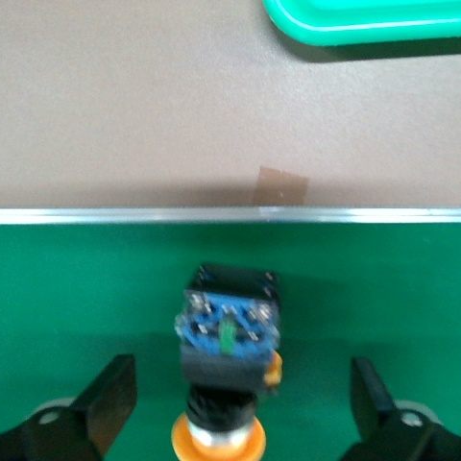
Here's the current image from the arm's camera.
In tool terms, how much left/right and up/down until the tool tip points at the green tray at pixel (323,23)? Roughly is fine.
Move 1 inch to the right and 6 inches up.
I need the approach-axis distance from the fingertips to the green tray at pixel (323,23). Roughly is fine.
1 inch ahead.
